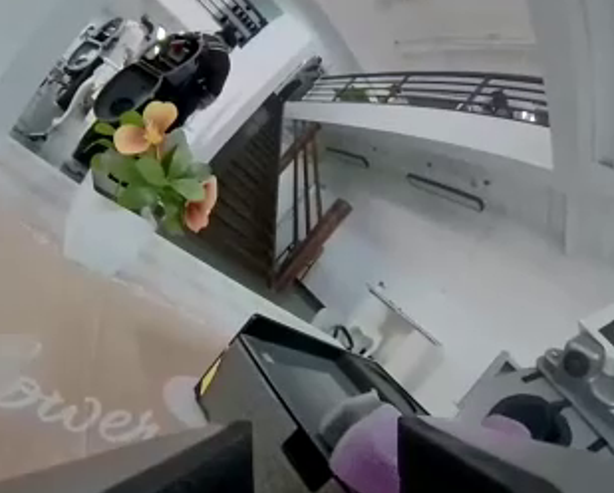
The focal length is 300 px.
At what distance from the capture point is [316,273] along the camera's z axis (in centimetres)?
444.2

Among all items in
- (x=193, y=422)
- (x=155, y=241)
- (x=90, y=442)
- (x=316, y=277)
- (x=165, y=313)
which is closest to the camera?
(x=90, y=442)

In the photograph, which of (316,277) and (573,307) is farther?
(316,277)

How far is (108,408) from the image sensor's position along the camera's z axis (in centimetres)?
14.0

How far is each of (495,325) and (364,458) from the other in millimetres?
3307

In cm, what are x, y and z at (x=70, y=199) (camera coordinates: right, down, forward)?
(-29.3, -6.3, 32.5)

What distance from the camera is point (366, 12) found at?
4.913 meters

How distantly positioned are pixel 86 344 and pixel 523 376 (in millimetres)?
301

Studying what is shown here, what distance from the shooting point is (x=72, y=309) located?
0.185 meters

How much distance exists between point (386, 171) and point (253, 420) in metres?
4.769

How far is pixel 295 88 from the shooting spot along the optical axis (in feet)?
19.222

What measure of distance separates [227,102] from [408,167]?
265.1cm

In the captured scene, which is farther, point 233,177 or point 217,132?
point 233,177

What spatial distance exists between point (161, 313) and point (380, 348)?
3.230 meters

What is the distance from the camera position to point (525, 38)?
292.3cm

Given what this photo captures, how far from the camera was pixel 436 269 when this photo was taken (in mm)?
3395

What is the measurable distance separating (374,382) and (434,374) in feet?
10.239

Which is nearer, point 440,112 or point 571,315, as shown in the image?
point 571,315

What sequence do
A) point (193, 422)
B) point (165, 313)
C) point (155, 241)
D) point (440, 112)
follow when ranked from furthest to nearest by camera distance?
point (440, 112)
point (155, 241)
point (165, 313)
point (193, 422)

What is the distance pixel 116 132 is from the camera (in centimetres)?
22.4

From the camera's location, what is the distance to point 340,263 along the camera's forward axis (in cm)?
427.2

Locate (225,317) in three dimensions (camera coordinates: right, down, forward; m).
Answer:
(-0.108, 0.092, 0.383)

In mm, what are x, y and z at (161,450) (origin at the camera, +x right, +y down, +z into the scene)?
(-36, 49, 60)
